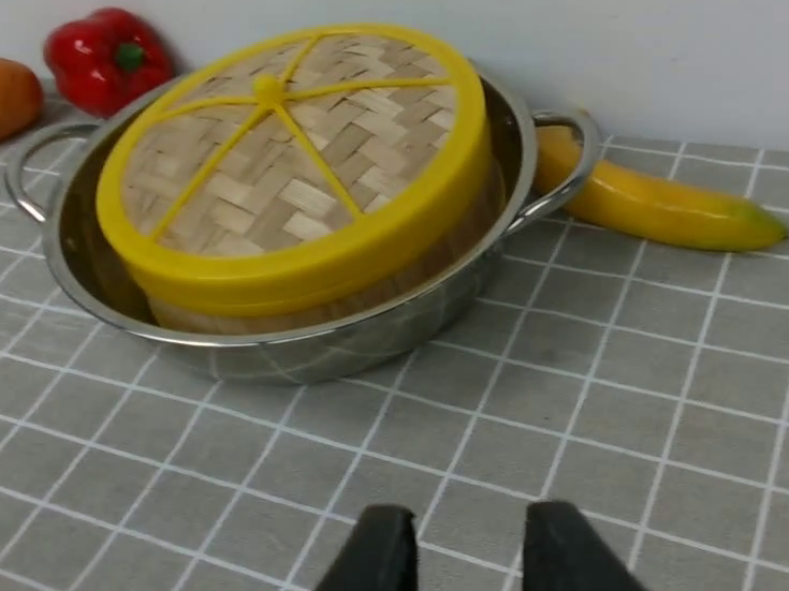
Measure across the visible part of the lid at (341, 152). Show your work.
Real span: about 21.4 cm
Edge pixels: (114, 247), (482, 94)
Span in pixels = sqrt((482 - 114)^2 + (247 - 94)^2) = 399 px
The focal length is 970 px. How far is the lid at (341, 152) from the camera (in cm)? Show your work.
Distance = focal length * real span / span in pixels = 970 * 21.4 / 399 = 52.0 cm
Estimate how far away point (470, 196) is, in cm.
50.3
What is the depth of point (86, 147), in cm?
61.5
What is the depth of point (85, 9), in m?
0.76
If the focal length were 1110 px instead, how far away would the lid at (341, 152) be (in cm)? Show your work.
Distance = focal length * real span / span in pixels = 1110 * 21.4 / 399 = 59.5 cm
